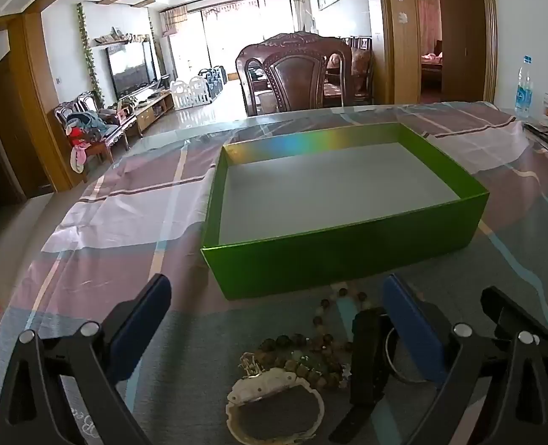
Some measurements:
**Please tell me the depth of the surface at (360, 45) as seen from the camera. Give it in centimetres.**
220.8 centimetres

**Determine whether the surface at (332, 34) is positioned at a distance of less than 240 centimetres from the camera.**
no

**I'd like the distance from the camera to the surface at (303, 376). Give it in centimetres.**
14.8 centimetres

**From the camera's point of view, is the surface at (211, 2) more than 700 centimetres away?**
no

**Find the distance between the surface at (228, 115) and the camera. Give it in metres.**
3.336 metres

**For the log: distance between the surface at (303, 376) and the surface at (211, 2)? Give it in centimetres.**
609.6 centimetres

